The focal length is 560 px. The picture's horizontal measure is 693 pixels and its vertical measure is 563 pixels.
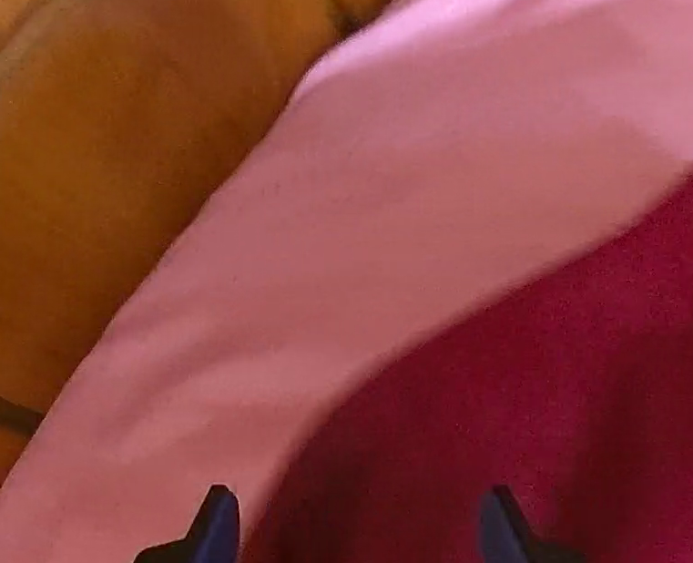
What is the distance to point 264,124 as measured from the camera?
0.386 meters

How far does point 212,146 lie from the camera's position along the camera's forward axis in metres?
0.368

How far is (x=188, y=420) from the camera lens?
0.814 ft

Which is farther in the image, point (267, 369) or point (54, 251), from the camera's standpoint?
point (54, 251)

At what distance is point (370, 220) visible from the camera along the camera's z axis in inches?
9.75

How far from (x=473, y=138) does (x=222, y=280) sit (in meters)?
0.139

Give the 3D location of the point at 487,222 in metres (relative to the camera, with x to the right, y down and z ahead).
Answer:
(0.053, -0.023, 0.208)

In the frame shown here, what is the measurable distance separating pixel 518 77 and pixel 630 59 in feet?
0.174

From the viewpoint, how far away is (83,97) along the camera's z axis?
29.5 centimetres

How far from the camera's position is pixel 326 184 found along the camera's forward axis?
0.276m

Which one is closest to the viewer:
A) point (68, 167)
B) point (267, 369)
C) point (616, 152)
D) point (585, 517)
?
point (585, 517)

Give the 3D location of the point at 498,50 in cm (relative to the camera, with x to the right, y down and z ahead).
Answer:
(7.3, -11.5, 25.5)

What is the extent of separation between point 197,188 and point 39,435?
19.2 cm

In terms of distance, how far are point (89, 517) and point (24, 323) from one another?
144 mm

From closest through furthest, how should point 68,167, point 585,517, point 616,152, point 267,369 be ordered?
point 585,517 < point 616,152 < point 267,369 < point 68,167

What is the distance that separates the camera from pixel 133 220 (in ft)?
1.157

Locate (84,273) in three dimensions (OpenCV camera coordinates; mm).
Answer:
(-171, -9, 343)

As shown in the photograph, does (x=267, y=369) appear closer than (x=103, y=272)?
Yes

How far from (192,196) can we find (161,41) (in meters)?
0.110

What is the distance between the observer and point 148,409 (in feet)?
0.867

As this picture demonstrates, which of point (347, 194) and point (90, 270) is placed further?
point (90, 270)

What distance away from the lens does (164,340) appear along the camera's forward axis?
28.1 cm

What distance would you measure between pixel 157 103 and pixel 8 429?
0.245 metres
